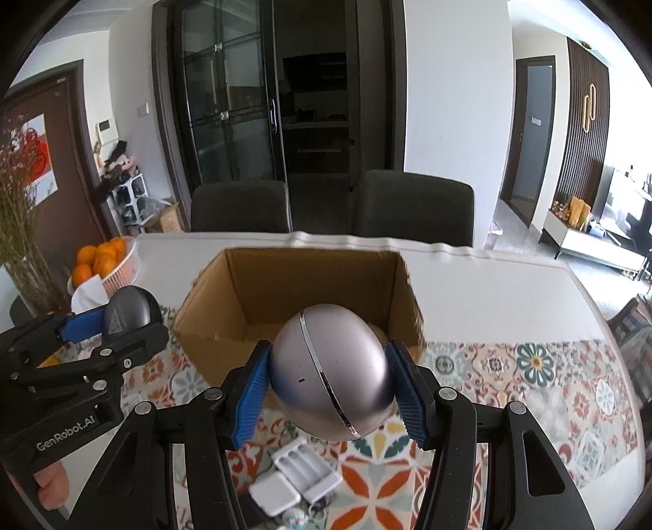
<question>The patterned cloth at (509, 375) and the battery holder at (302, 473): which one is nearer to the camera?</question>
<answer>battery holder</answer>
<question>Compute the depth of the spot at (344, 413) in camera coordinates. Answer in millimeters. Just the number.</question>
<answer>84</answer>
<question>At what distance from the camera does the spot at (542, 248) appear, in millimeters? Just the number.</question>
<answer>1899</answer>
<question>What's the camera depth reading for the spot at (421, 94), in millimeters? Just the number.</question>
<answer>940</answer>
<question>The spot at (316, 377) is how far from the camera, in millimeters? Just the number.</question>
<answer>87</answer>
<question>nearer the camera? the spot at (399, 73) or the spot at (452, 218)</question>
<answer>spot at (452, 218)</answer>
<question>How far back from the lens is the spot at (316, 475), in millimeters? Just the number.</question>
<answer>220</answer>
